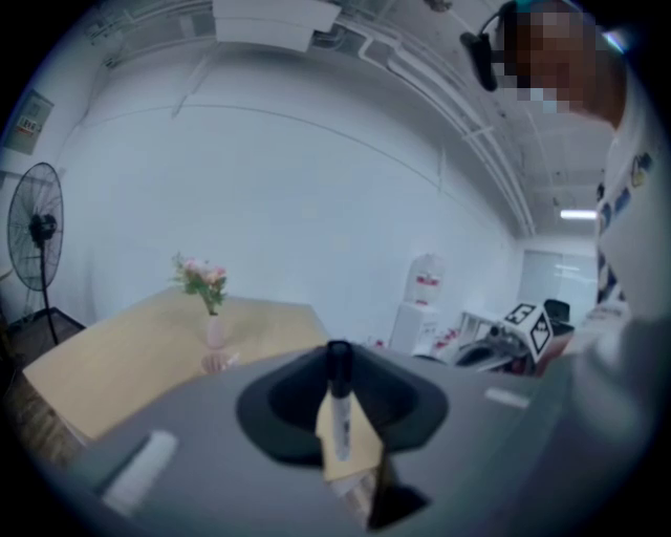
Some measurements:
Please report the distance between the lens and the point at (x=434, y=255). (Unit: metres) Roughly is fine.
I'd estimate 1.32 metres.
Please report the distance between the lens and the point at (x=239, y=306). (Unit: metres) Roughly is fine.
I'd estimate 0.83 metres.
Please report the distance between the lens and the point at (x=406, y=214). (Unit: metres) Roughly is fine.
I'd estimate 1.40 metres.
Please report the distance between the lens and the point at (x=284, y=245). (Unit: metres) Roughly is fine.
I'd estimate 1.05 metres.
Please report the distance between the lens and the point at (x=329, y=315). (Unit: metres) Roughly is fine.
I'd estimate 1.23 metres.
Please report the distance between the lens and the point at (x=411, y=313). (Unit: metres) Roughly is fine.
I'd estimate 1.35 metres.
